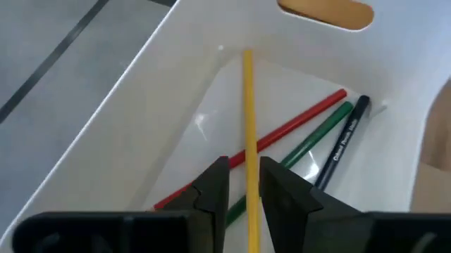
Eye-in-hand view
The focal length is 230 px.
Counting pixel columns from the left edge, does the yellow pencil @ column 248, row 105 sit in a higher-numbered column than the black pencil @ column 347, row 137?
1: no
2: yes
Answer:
1: no
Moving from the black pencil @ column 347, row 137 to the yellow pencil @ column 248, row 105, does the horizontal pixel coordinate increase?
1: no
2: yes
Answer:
1: no
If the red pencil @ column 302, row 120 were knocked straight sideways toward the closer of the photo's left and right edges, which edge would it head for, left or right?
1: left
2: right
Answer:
2: right
